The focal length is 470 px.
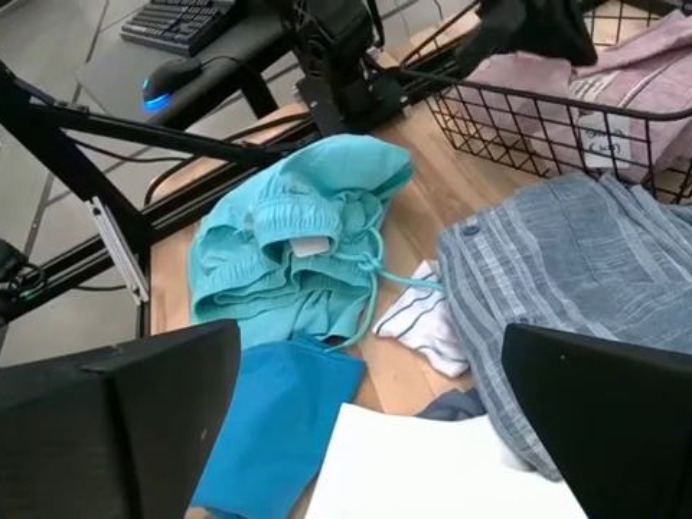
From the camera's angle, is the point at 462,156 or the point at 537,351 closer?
the point at 537,351

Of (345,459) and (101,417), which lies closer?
(101,417)

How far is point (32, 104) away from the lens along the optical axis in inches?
20.71

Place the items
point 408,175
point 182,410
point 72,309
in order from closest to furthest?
point 182,410 < point 408,175 < point 72,309

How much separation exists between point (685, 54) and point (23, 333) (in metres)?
2.570

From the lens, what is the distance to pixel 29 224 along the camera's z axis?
3.092m

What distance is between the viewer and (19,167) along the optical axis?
12.492 feet

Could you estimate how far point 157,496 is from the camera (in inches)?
2.89

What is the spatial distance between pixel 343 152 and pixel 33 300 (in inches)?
22.27

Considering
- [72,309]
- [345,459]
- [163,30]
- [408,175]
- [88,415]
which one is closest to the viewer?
[88,415]

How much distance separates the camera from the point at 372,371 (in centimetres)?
41.9

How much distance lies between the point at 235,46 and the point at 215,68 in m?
0.070

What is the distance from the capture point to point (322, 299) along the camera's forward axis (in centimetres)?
46.8

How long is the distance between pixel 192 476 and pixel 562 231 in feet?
1.145

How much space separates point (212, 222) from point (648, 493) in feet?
1.772

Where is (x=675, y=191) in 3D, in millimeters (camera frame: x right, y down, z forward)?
(286, -60, 414)

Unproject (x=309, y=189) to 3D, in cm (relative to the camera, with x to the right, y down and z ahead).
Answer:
(-3.6, -6.7, 45.2)

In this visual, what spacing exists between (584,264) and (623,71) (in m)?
0.196

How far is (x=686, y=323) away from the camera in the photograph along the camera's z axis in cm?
28.5

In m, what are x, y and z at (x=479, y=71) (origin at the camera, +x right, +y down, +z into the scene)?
(0.137, -0.194, 0.487)

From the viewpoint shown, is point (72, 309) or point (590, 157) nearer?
point (590, 157)

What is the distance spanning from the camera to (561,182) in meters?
0.389

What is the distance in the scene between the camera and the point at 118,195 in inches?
25.24
